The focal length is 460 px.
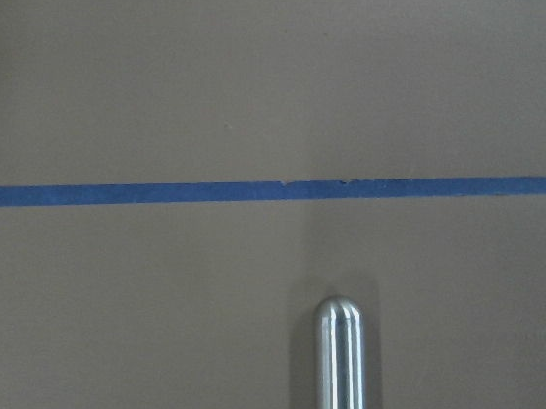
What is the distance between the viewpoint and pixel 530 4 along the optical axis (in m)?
0.257

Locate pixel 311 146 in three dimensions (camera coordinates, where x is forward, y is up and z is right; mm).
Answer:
(238, 30, 20)

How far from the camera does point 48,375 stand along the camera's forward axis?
0.218m

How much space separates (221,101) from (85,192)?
8.1cm

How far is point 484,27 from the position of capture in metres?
0.253

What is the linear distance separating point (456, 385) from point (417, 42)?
18.6 centimetres

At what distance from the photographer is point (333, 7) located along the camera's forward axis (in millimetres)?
242

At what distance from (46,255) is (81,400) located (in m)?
0.073

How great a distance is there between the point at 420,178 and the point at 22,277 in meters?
0.208

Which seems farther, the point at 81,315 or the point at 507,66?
the point at 507,66

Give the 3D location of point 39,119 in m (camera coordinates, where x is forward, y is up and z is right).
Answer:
(0.221, 0.042, -0.113)

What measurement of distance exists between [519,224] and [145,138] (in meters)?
0.205

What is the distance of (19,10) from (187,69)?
0.279 feet

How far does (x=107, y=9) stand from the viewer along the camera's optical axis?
22.7cm

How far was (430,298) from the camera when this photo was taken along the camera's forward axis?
0.245 meters

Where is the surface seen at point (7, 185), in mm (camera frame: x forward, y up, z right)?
(218, 9, -128)

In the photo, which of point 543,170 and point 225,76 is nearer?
point 225,76

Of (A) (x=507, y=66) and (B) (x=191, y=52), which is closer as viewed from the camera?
(B) (x=191, y=52)

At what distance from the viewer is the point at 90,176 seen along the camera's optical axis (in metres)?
0.223

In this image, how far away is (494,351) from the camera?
24.9cm

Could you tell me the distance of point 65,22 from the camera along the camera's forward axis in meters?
0.224
